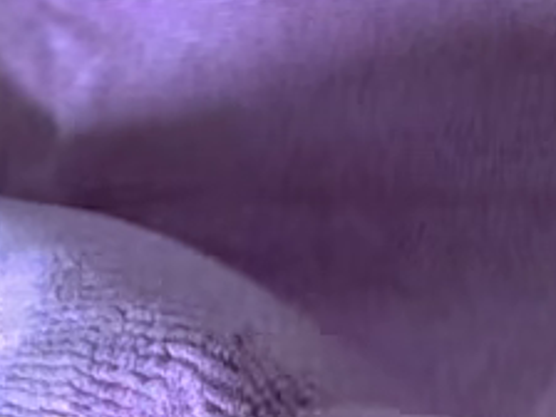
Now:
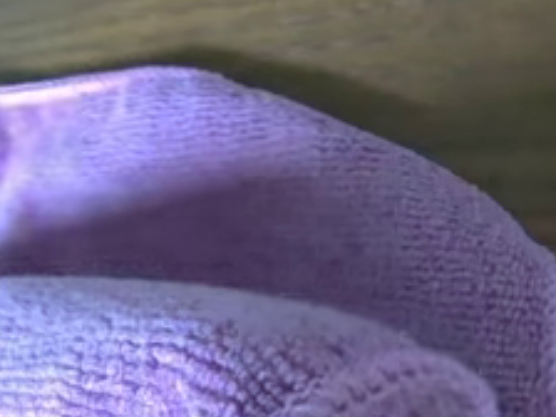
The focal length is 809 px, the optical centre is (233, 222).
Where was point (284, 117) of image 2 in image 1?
out of view
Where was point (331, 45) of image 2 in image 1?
out of view
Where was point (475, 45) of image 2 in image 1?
out of view
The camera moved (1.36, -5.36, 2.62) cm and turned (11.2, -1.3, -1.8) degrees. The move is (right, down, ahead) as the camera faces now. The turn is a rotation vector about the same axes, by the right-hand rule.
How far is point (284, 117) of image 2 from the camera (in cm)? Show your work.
In image 1: out of view, so can't triangulate
Estimated depth ≈ 17.5 cm
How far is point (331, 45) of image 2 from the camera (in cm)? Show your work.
In image 1: out of view, so can't triangulate
Estimated depth ≈ 17.8 cm
